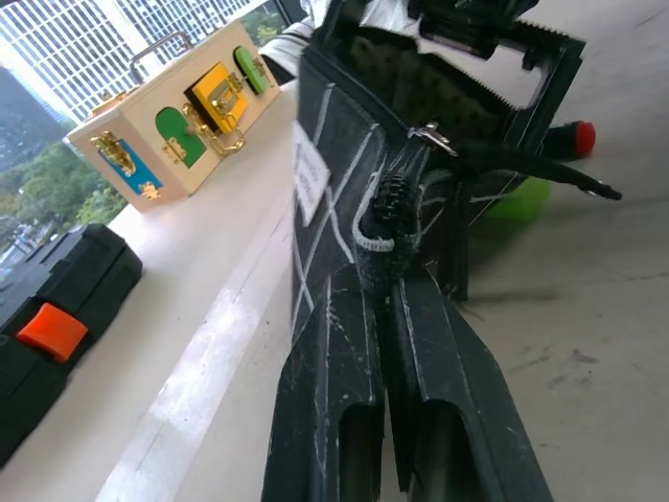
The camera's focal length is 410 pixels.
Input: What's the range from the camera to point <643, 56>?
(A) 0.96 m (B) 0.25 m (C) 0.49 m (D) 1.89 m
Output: (B) 0.25 m
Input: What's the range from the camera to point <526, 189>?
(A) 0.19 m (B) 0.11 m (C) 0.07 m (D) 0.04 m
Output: (A) 0.19 m
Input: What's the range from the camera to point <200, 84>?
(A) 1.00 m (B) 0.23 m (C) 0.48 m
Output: (C) 0.48 m
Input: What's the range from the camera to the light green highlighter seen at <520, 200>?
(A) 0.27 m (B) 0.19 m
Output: (B) 0.19 m
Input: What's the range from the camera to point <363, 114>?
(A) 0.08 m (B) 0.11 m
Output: (B) 0.11 m
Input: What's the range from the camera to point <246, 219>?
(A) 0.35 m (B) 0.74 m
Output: (A) 0.35 m
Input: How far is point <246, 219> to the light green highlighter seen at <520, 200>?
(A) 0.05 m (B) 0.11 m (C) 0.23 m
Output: (C) 0.23 m
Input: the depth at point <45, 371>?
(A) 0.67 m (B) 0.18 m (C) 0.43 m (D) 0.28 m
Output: (D) 0.28 m
